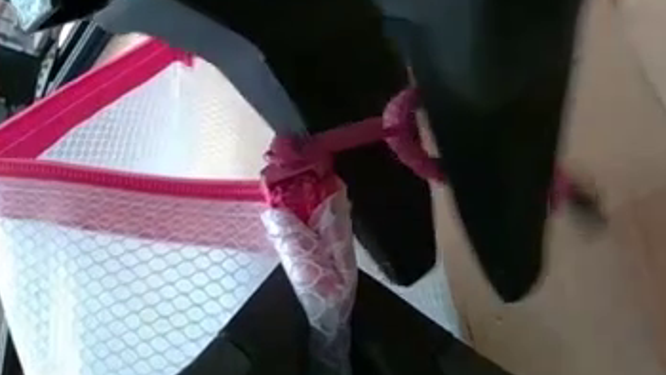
what's the real distance the point at [314, 155] to the point at [577, 141]

124 mm.

So how far away from us is the point at [411, 10] in this picture?

86 mm.

Which of the point at [577, 141] and the point at [314, 155] is at the greater distance from the camera?

The point at [577, 141].

